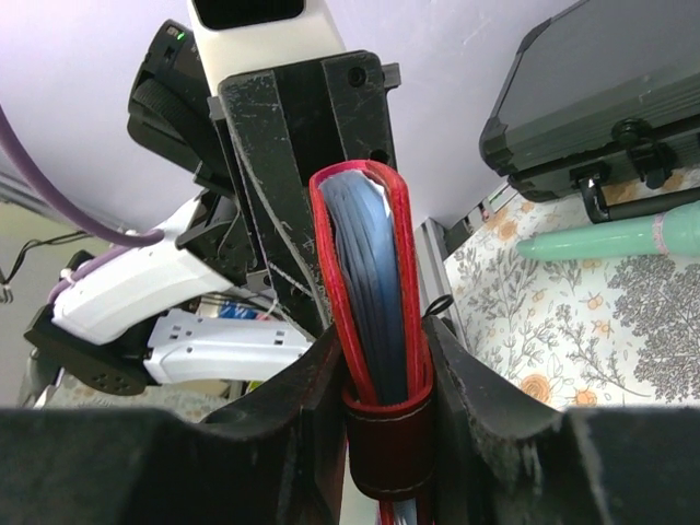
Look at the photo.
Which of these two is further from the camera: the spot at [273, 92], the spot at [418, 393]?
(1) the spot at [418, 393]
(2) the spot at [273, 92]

(2) the spot at [273, 92]

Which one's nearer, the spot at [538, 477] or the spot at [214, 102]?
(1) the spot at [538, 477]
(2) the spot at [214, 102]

(1) the spot at [538, 477]

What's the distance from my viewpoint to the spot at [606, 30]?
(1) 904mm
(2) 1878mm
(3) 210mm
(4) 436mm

(4) 436mm

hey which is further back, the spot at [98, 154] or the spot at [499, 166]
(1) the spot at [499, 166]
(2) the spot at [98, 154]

(2) the spot at [98, 154]

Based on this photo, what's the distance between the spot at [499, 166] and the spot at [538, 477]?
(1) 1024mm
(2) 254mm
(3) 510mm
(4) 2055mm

(3) 510mm

